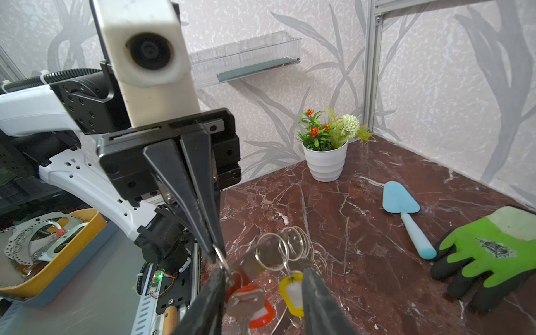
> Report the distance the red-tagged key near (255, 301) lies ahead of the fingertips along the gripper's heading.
0.5 cm
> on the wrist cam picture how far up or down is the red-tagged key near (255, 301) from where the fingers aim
Down by 2.9 cm
